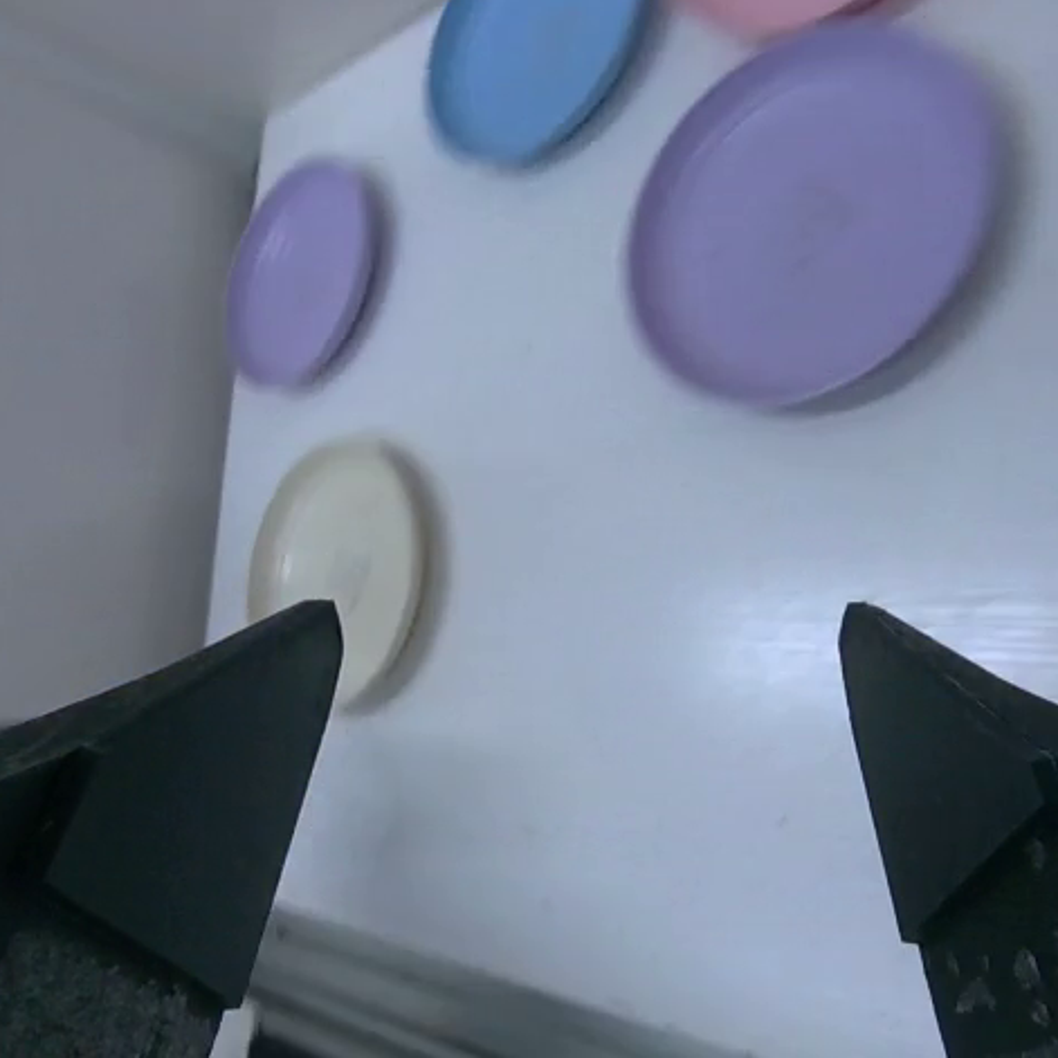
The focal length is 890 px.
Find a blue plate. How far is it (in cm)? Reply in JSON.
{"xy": [533, 52], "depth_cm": 60.0}
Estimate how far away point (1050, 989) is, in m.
0.077
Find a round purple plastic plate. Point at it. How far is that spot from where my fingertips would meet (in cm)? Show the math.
Where the fingertips would meet: at (584, 626), depth ≈ 14.9 cm
Round purple plastic plate: at (816, 210), depth ≈ 44.7 cm
Ahead = object depth − fingertip depth = 44.7 − 14.9 = 29.8 cm
Right of the fingertips ≈ 10.6 cm
Down from the fingertips ≈ -17.3 cm
Distance = √(ahead² + right² + down²) = √(29.8² + 10.6² + (-17.3)²) = 36.1 cm
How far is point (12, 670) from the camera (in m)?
0.696
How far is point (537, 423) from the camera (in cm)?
54.8
